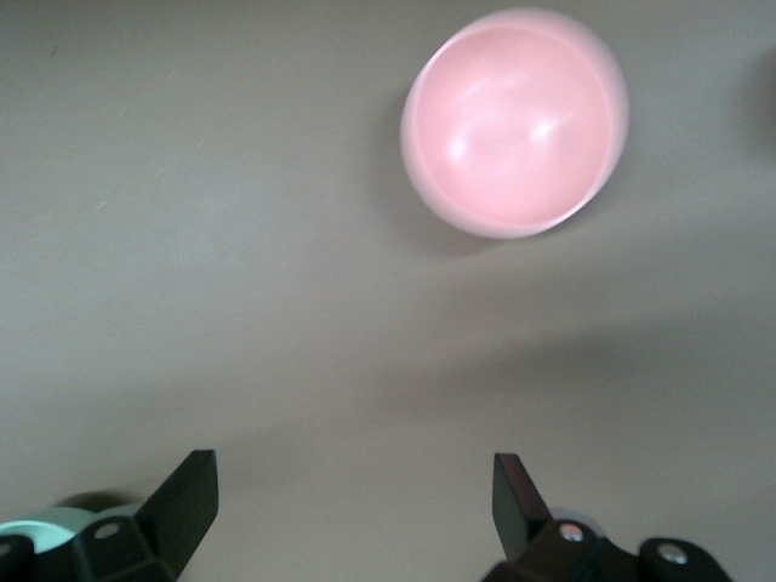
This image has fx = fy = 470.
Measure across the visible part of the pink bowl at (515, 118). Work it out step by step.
Actual size ≈ 13.6 cm
Edges: (440, 49), (590, 199)
Apparent size = √((590 − 440)² + (199 − 49)²) = 212 px
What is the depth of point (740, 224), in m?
0.348
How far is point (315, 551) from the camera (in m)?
0.398
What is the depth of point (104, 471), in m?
0.402
